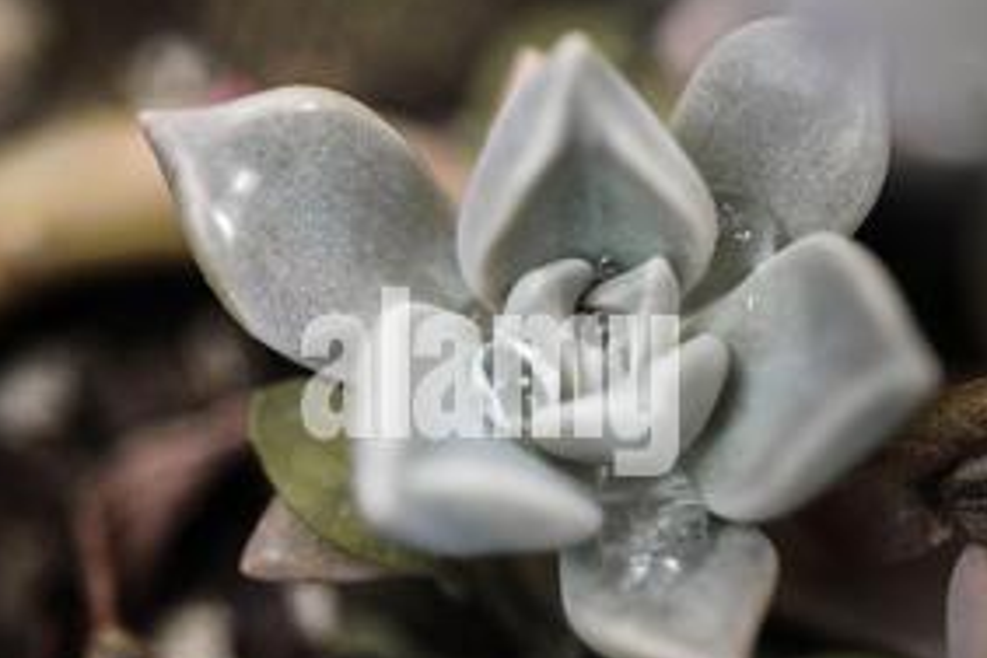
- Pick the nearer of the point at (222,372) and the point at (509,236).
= point at (509,236)
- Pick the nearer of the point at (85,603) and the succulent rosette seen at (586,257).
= succulent rosette seen at (586,257)
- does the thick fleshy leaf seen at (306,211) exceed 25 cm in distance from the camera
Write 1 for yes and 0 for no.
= 0
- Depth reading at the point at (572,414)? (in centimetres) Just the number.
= 17.4
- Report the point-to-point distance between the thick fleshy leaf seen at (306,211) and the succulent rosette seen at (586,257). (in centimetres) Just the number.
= 1.7
